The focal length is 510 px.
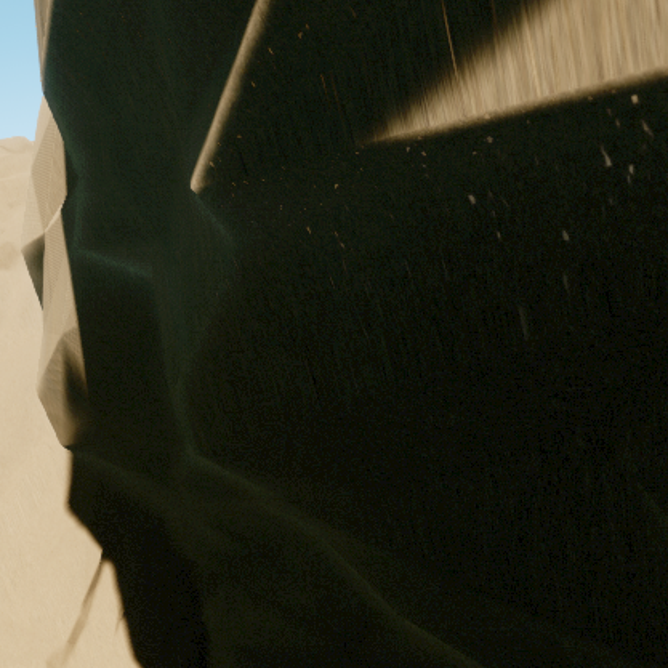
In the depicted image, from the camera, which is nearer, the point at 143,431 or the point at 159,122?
the point at 159,122

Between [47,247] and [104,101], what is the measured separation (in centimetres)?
300

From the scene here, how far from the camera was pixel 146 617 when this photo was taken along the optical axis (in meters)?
8.32

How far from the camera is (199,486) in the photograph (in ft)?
13.7

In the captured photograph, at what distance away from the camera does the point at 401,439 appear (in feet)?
5.46

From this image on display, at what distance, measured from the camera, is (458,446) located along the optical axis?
62.7 inches

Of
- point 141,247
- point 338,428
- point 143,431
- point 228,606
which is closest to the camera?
point 338,428

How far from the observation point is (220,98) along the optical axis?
1190mm

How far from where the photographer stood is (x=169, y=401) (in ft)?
13.6

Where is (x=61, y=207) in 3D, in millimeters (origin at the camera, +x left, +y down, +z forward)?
(2383, -1106, 4241)

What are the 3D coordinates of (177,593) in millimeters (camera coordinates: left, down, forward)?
(2826, 4628, 8853)

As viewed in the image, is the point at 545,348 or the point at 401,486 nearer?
the point at 545,348

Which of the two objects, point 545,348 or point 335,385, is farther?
point 335,385

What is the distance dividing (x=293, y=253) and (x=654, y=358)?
2.89 ft

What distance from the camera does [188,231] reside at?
6.65ft

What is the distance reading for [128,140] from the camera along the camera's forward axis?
6.96ft

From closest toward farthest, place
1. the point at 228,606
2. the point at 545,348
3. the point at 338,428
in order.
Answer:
the point at 545,348, the point at 338,428, the point at 228,606

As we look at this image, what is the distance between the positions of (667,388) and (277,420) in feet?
3.84

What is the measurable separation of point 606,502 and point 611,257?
701 mm

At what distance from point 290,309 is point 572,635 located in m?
1.35

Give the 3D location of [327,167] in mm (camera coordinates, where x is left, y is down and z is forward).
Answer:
(20, -373, 1156)

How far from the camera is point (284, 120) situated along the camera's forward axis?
1.15m

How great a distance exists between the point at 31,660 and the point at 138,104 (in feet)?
25.3
